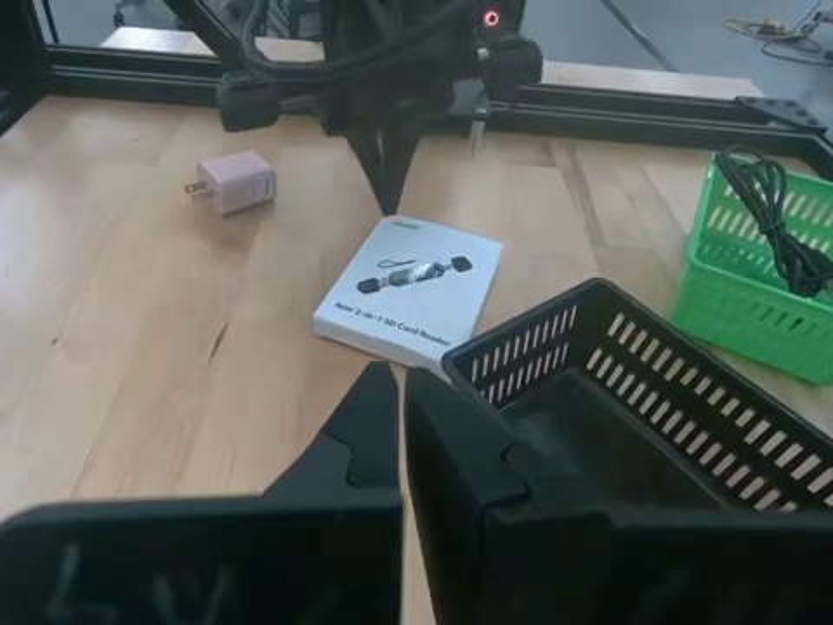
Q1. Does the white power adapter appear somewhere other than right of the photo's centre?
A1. yes

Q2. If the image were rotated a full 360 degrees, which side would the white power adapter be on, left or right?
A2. left

